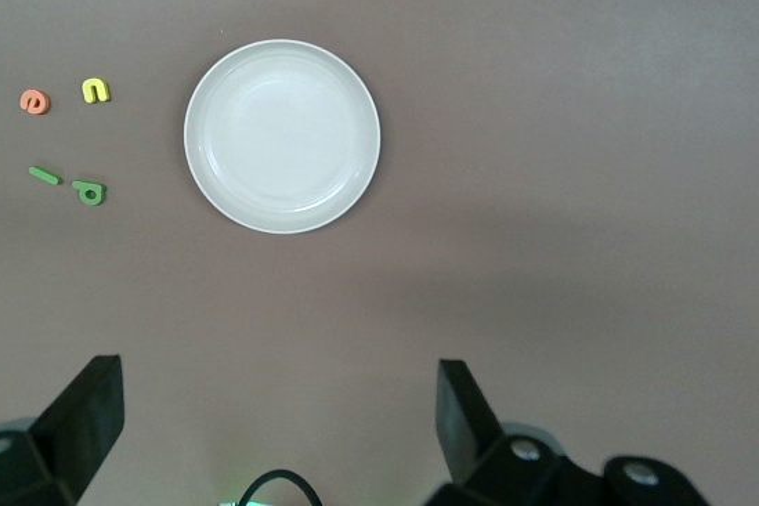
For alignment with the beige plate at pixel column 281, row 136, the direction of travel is left.
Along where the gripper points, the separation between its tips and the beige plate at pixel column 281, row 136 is 40.8 centimeters.
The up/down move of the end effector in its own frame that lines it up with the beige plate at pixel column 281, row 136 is 5.5 centimeters up.
